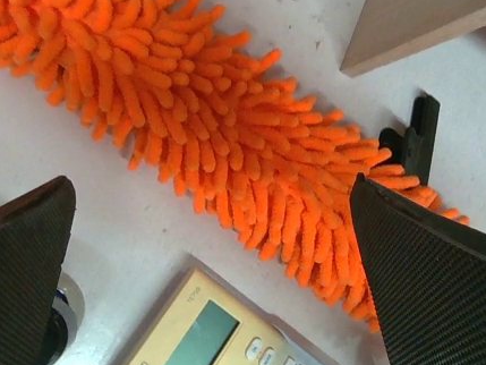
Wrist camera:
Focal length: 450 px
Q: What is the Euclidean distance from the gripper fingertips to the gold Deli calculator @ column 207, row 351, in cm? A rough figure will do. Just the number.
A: 13
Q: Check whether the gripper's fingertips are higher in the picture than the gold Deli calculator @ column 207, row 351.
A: yes
